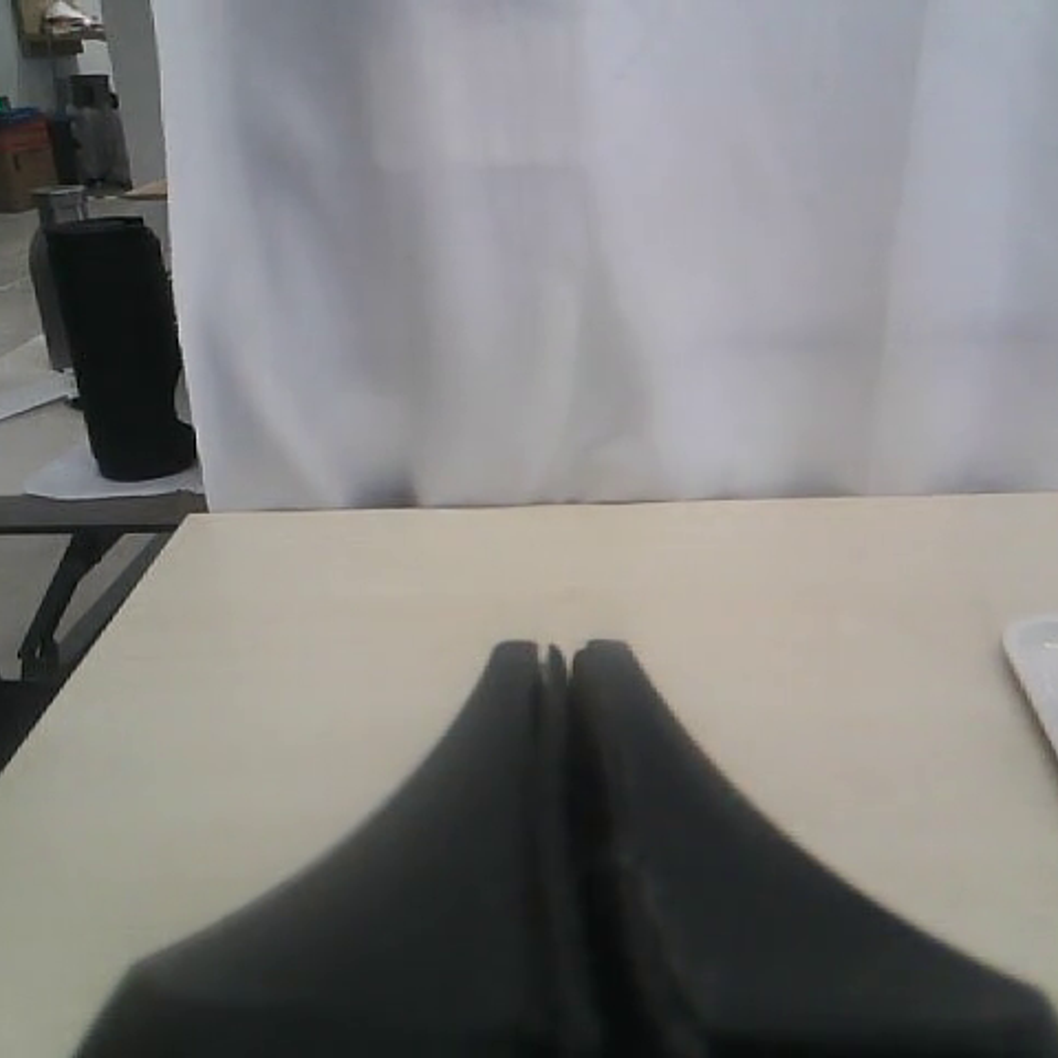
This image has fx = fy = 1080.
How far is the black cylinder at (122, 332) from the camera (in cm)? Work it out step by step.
Physical span ~ 17.8 cm
Opposite edges: (98, 219), (154, 478)
Apparent span = sqrt((154 - 98)**2 + (478 - 219)**2) = 265 px
Distance from the camera = focal length * physical span / apparent span = 1080 * 17.8 / 265 = 72.5 cm
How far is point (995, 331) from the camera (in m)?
0.645
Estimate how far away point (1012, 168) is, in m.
0.603
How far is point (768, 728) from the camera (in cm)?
47.4
